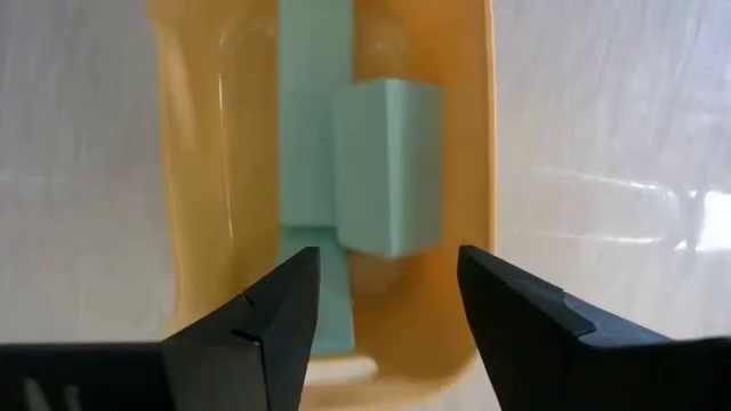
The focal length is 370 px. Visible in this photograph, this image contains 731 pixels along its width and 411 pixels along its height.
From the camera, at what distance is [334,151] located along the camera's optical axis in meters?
0.142

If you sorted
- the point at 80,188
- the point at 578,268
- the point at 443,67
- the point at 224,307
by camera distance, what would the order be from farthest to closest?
the point at 578,268 → the point at 80,188 → the point at 443,67 → the point at 224,307

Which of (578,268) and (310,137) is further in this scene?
(578,268)

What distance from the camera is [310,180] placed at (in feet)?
0.466

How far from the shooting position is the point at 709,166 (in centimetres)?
19.0

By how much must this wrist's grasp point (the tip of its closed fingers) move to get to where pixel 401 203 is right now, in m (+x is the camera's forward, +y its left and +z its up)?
(0.020, -0.003, 0.018)

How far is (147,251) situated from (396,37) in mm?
143

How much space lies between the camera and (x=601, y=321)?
2.58 inches

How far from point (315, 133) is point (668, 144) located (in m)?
0.178

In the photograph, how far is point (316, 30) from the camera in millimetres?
139

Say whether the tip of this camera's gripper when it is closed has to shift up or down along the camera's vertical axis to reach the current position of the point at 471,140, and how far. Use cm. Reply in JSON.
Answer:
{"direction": "up", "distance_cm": 3.9}

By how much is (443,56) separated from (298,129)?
60mm

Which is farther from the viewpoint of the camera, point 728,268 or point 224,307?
point 728,268

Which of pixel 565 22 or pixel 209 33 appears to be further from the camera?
pixel 565 22

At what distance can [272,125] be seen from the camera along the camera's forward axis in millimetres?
158

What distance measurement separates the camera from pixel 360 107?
0.131 m

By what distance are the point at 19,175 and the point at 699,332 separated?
0.338m

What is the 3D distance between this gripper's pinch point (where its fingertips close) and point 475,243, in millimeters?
33

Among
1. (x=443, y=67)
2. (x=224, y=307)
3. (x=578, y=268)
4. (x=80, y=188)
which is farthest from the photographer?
(x=578, y=268)

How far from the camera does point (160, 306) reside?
0.551 ft

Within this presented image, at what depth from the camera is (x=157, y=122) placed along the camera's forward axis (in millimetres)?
160

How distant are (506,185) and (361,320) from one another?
0.308 ft

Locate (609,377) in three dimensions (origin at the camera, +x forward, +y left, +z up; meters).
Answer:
(0.054, -0.036, -0.026)

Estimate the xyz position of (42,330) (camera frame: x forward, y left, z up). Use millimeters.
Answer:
(164, 142, -57)

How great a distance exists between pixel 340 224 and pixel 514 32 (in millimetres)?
122

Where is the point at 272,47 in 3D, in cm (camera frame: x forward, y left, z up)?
(15.5, 3.8, 6.4)

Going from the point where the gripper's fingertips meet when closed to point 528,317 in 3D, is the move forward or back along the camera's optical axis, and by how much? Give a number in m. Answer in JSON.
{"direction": "back", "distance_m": 0.034}
